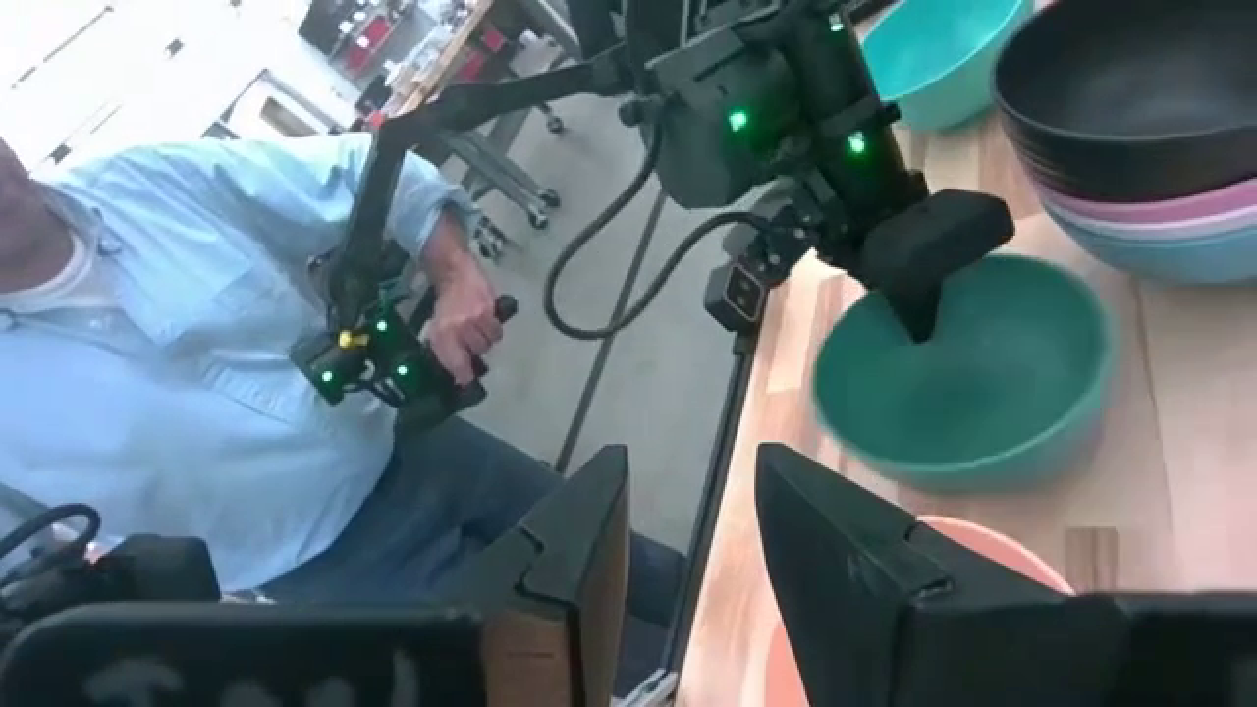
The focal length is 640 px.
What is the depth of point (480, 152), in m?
3.57
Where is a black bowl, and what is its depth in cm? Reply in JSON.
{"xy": [1124, 71], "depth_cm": 34.4}
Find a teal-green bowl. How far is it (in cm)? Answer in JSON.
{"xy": [967, 411], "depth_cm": 38.5}
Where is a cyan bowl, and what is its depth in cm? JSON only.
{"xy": [935, 42], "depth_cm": 56.5}
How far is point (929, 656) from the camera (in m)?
0.06
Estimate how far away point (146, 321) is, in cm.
53.8
